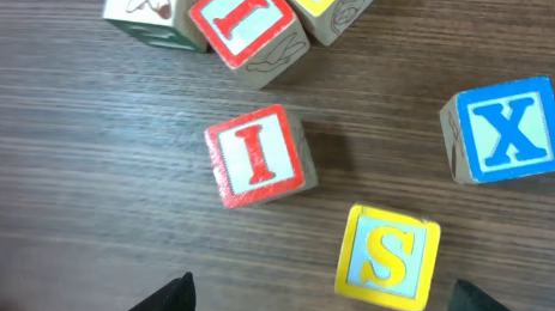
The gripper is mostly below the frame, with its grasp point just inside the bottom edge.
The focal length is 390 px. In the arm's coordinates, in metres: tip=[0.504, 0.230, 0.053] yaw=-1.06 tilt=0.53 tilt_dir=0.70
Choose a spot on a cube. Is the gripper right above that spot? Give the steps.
Cube: pixel (385, 272)
Spot straight below the gripper: (331, 270)
Error right in the image ≈ 0.017 m
Error up in the image ≈ 0.001 m
Image right, in the arm's axes = (cos(yaw), sin(yaw)) = (cos(-1.06), sin(-1.06)) = (0.489, -0.872)
Image up, in the arm's axes = (-sin(yaw), cos(yaw)) = (0.872, 0.489)
Move = error right × image right + error up × image up = 0.017 × (0.489, -0.872) + 0.001 × (0.872, 0.489) = (0.009, -0.014) m
New position = tip + move = (0.504, 0.230) + (0.009, -0.014) = (0.513, 0.216) m
Length of the move = √(0.009² + (-0.014)²) = 0.017 m
Lined up (within 0.02 m)? 0.017 < 0.02, so yes
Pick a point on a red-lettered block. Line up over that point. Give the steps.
Red-lettered block: pixel (265, 170)
Spot straight below the gripper: (331, 270)
Error right in the image ≈ -0.023 m
Error up in the image ≈ 0.033 m
Image right, in the arm's axes = (cos(yaw), sin(yaw)) = (cos(-1.06), sin(-1.06)) = (0.489, -0.872)
Image up, in the arm's axes = (-sin(yaw), cos(yaw)) = (0.872, 0.489)
Move = error right × image right + error up × image up = -0.023 × (0.489, -0.872) + 0.033 × (0.872, 0.489) = (0.018, 0.036) m
New position = tip + move = (0.504, 0.230) + (0.018, 0.036) = (0.522, 0.266) m
Length of the move = √(0.018² + 0.036²) = 0.040 m
Already lined up (within 0.02 m)? 0.040 ≥ 0.02, so no
